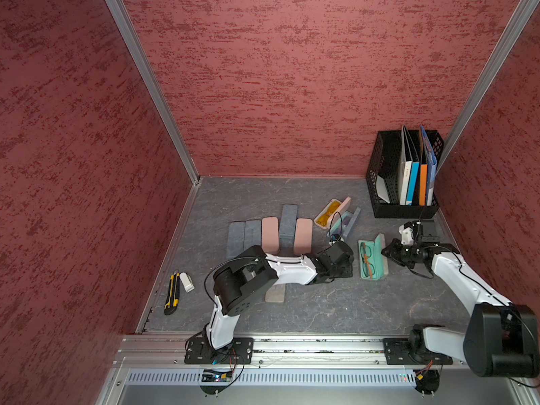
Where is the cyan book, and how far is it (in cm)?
(412, 189), 96.8 cm
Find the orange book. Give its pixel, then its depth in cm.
(423, 170), 88.7 cm
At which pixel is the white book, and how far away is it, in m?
(404, 171), 0.901 m
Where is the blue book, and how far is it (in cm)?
(431, 168), 86.7 cm
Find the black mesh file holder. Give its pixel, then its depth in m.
(382, 178), 1.218 m
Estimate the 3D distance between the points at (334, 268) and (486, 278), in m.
0.581
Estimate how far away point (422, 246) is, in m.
0.662
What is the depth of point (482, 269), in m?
0.908
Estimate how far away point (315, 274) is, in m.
0.648
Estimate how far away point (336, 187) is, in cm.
120.7
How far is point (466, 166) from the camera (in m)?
1.002
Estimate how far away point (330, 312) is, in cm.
83.2
